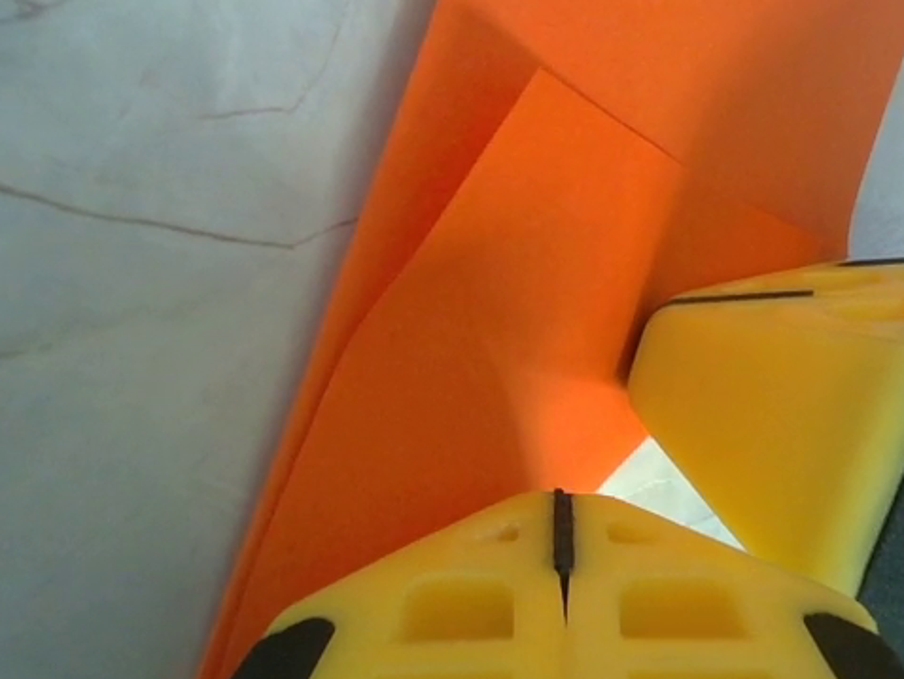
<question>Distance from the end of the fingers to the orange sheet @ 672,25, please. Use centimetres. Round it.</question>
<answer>About 6 cm from the orange sheet @ 672,25.</answer>
